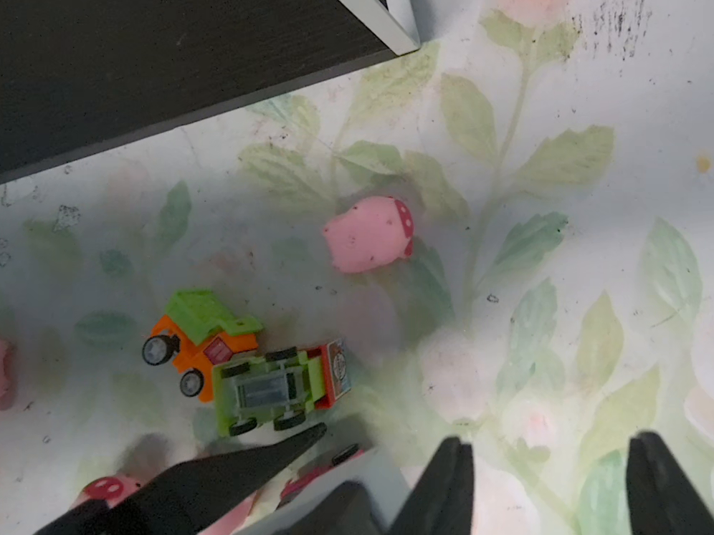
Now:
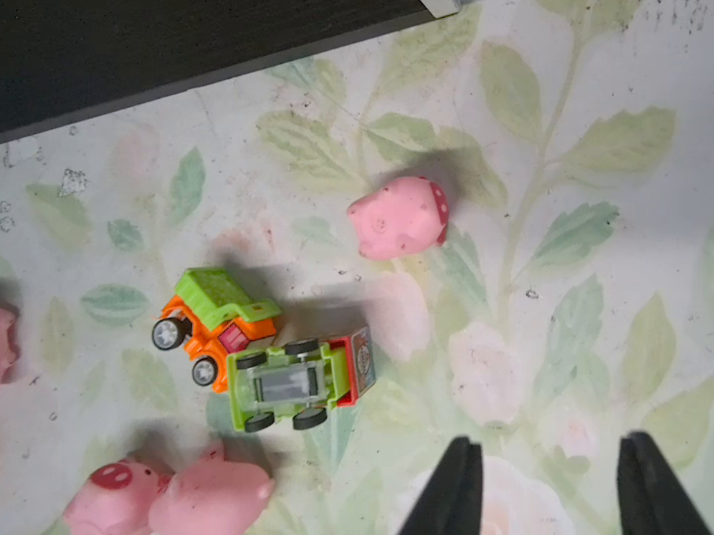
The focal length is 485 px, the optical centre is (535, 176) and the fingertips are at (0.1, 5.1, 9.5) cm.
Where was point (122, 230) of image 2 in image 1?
[113, 260]
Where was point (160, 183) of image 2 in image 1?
[149, 214]
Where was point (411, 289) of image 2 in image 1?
[382, 300]
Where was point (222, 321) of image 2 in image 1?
[208, 335]
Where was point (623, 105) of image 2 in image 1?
[568, 125]
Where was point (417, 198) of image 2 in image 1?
[384, 215]
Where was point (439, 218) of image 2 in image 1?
[405, 233]
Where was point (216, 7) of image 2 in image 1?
[200, 53]
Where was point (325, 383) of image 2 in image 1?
[303, 387]
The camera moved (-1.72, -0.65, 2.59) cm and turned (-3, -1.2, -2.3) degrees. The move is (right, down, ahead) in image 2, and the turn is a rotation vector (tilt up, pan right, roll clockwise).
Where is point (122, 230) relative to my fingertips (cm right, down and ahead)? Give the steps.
In image 1: (113, 260)
Lens distortion: small, but non-square pixels can throw off triangulation
Depth ≈ 24.6 cm
Right of the camera ≈ -21.1 cm
Down from the camera ≈ 2.6 cm
Offset = (right, down, depth) - fingertips = (-21.1, 2.6, 24.6) - (0.1, 5.1, 9.5) = (-21.2, -2.5, 15.1) cm
Between the fingers? no
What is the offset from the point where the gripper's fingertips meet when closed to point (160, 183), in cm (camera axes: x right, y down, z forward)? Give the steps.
In image 1: (149, 214)
Lens distortion: small, but non-square pixels can throw off triangulation
Depth ≈ 24.5 cm
Right of the camera = (x - centre x) · depth / focal length = (160 - 535) · 24.5 / 485 = -18.9 cm
Down from the camera = (y - centre y) · depth / focal length = (183 - 176) · 24.5 / 485 = 0.4 cm
Offset = (right, down, depth) - fingertips = (-18.9, 0.4, 24.5) - (0.1, 5.1, 9.5) = (-19.0, -4.7, 15.0) cm
Between the fingers? no
